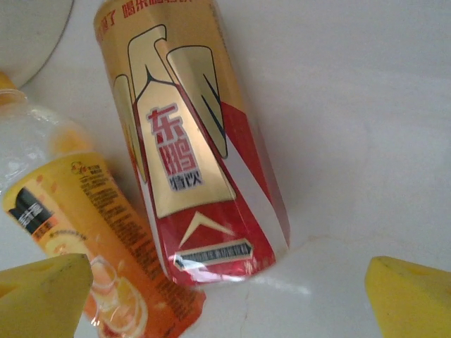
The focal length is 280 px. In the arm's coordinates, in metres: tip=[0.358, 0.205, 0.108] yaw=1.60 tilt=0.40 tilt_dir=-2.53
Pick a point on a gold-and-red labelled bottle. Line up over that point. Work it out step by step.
Gold-and-red labelled bottle: at (191, 162)
Spot straight below the gripper: (241, 240)
Error right in the picture ≈ -0.021 m
Error up in the picture ≈ 0.033 m
Picture right, in the arm's axes = (cos(yaw), sin(yaw)) = (cos(1.60), sin(1.60)) = (-0.029, 1.000)
Picture up, in the arm's axes = (-sin(yaw), cos(yaw)) = (-1.000, -0.029)
Move = error right × picture right + error up × picture up = -0.021 × (-0.029, 1.000) + 0.033 × (-1.000, -0.029) = (-0.032, -0.022) m
Target = tip + move = (0.358, 0.205) + (-0.032, -0.022) = (0.326, 0.183) m
Distance to move = √((-0.032)² + (-0.022)²) = 0.039 m
Lined up before moving (within 0.02 m)? 0.039 ≥ 0.02, so no
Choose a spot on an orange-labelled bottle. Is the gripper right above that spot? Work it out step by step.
Orange-labelled bottle: at (77, 211)
Spot straight below the gripper: (241, 240)
Error right in the picture ≈ -0.094 m
Error up in the picture ≈ 0.002 m
Picture right, in the arm's axes = (cos(yaw), sin(yaw)) = (cos(1.60), sin(1.60)) = (-0.029, 1.000)
Picture up, in the arm's axes = (-sin(yaw), cos(yaw)) = (-1.000, -0.029)
Move = error right × picture right + error up × picture up = -0.094 × (-0.029, 1.000) + 0.002 × (-1.000, -0.029) = (0.001, -0.094) m
Target = tip + move = (0.358, 0.205) + (0.001, -0.094) = (0.359, 0.111) m
Distance to move = √(0.001² + (-0.094)²) = 0.094 m
Lined up (within 0.02 m)? 0.094 ≥ 0.02, so no
